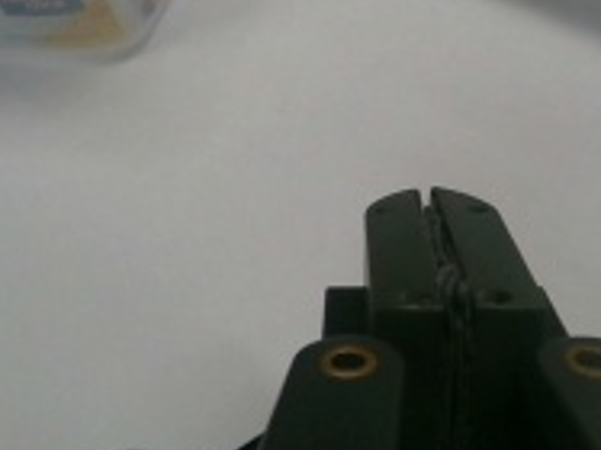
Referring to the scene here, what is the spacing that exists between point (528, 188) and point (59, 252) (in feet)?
0.46

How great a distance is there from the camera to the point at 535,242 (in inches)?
7.32

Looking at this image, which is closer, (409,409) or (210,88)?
(409,409)

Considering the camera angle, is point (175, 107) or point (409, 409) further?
point (175, 107)

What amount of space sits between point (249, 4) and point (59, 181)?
0.311 ft

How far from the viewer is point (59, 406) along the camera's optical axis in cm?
19.3

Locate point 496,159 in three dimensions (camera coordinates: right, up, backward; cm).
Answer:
(5.9, 2.0, -20.3)

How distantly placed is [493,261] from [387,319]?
18 millimetres

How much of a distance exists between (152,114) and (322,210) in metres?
0.07

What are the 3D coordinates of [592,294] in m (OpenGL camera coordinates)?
(0.076, -0.018, -0.175)

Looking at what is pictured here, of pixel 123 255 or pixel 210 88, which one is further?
pixel 210 88

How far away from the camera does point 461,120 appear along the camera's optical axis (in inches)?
8.39

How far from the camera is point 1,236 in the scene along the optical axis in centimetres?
22.8

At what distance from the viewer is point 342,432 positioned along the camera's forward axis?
0.06 meters

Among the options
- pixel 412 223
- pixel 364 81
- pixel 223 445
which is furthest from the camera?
pixel 364 81

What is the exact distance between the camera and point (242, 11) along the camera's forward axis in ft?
0.86

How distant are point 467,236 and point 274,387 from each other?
10.1cm

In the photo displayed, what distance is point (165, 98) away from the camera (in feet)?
0.81

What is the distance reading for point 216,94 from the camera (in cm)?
24.2

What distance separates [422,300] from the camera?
0.267 feet

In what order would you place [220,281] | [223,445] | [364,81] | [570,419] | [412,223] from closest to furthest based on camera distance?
[570,419], [412,223], [223,445], [220,281], [364,81]

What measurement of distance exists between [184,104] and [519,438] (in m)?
0.19

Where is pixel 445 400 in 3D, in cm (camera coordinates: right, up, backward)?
(1.7, -2.0, -8.0)
